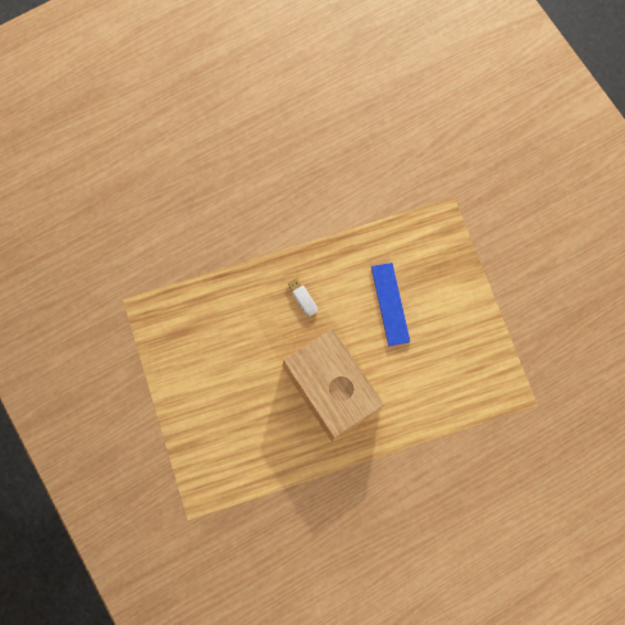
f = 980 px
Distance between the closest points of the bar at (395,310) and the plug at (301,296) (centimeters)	7.1 centimetres
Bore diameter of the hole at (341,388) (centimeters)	2.7 centimetres
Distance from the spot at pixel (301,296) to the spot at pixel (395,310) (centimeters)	10.8 centimetres
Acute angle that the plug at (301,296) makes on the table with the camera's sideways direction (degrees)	58°
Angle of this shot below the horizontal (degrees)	76°
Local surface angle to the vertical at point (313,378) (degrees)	90°
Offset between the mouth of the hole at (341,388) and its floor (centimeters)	0.7 centimetres
